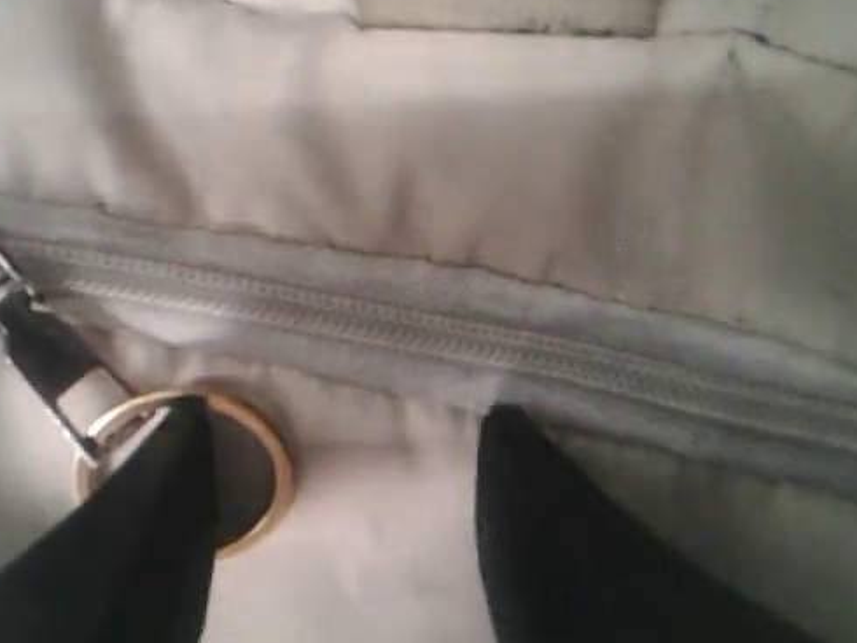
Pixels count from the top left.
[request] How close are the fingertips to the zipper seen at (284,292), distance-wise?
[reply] 0.028 meters
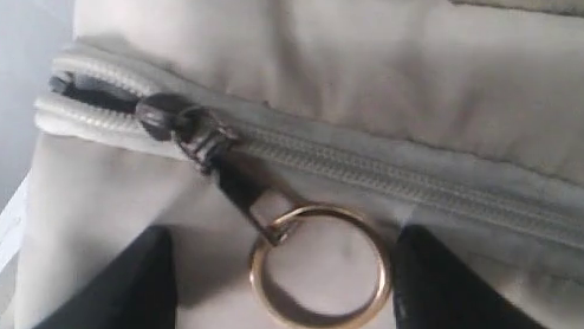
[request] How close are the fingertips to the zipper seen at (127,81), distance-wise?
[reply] 0.050 meters
